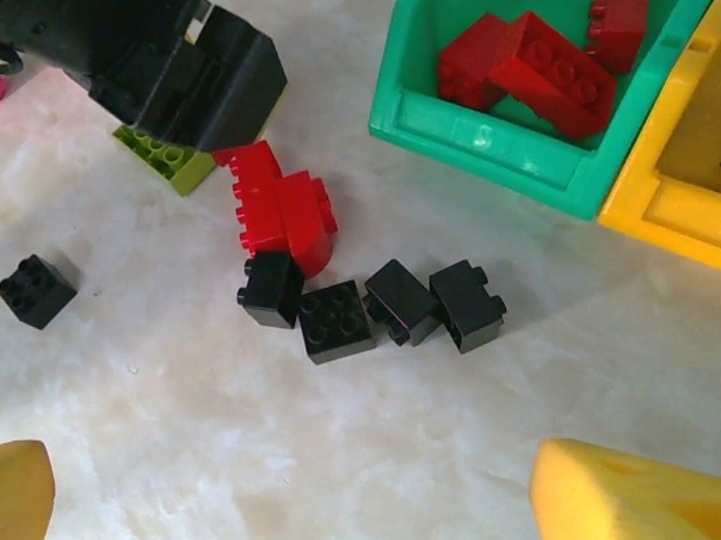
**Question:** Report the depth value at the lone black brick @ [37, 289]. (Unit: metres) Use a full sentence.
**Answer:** The camera sees the lone black brick @ [37, 289] at a depth of 0.323 metres.

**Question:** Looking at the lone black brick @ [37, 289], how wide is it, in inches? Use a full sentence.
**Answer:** The true width of the lone black brick @ [37, 289] is 1.4 inches.

